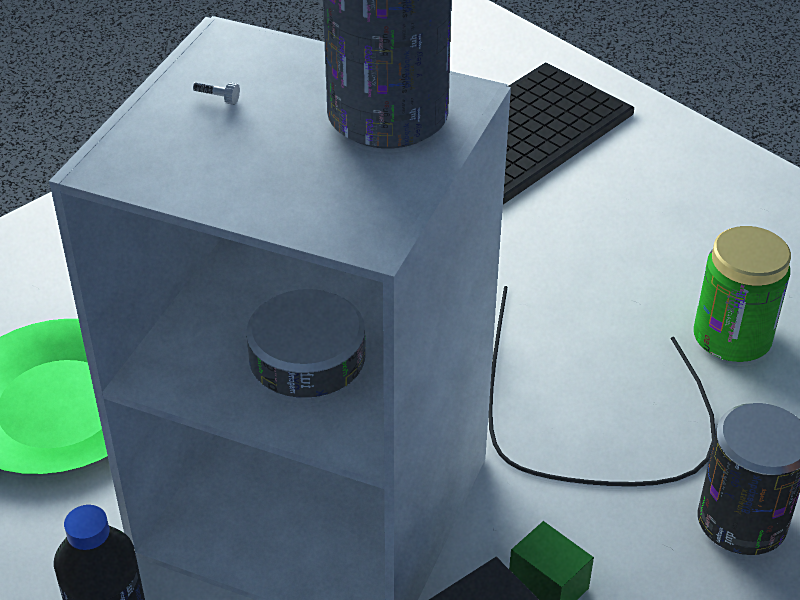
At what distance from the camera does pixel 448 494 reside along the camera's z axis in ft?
3.636

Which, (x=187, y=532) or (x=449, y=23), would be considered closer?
(x=449, y=23)

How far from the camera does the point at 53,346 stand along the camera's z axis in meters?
1.298

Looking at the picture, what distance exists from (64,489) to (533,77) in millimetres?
738

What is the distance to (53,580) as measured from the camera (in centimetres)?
111.8

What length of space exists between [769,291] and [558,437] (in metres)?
0.226

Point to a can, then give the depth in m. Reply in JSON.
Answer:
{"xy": [752, 479], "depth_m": 1.072}

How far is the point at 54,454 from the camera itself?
47.35 inches

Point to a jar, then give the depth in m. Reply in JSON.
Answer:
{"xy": [742, 293], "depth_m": 1.235}

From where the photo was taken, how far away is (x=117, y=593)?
3.311 feet

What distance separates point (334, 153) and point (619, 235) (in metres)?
0.599

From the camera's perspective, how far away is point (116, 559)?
39.42 inches

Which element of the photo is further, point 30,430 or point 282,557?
point 30,430

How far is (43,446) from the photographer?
47.87 inches

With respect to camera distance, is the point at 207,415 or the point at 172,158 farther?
the point at 207,415

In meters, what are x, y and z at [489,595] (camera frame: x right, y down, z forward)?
(0.066, 0.218, 1.031)

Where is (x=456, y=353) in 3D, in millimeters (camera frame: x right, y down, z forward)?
(41, 38, 1006)

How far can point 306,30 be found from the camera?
3.196 meters

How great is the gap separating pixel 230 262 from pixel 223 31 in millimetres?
192
